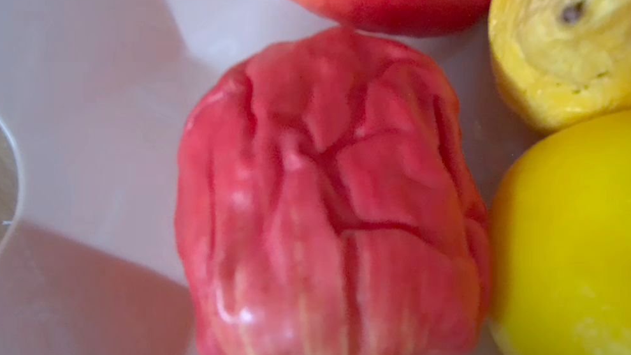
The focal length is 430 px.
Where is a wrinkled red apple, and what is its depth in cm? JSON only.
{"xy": [331, 212], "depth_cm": 7.0}
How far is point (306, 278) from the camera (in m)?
0.066
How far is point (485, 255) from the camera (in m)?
0.084
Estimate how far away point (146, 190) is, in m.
0.121
